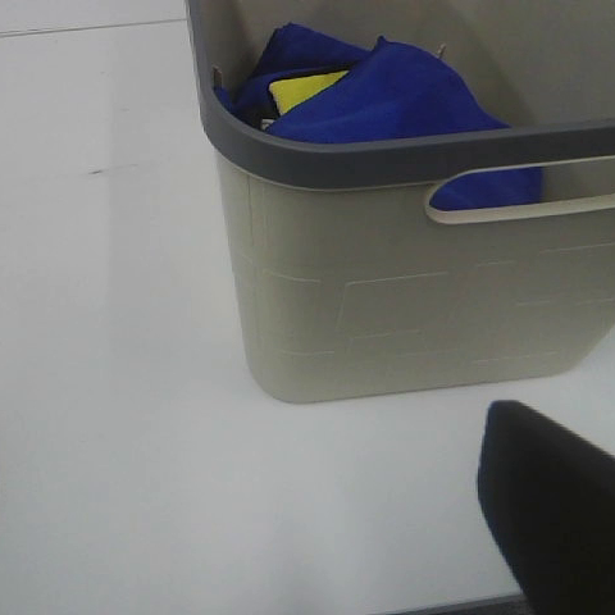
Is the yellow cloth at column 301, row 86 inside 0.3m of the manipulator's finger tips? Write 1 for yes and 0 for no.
0
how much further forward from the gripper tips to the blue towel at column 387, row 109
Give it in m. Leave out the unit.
0.351
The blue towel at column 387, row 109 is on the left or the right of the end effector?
right
